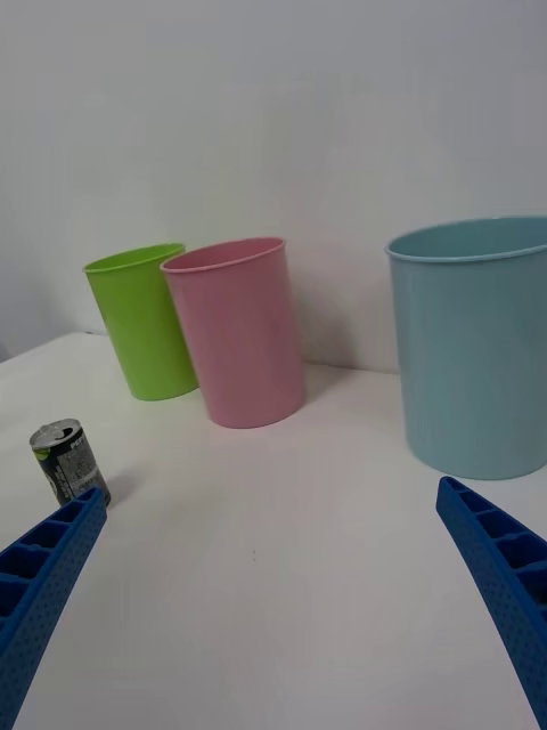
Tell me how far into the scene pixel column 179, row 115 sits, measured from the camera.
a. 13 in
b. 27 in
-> b.
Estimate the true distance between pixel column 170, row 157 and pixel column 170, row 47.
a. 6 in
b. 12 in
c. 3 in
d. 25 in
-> a.
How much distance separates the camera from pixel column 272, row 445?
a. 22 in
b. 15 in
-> a.
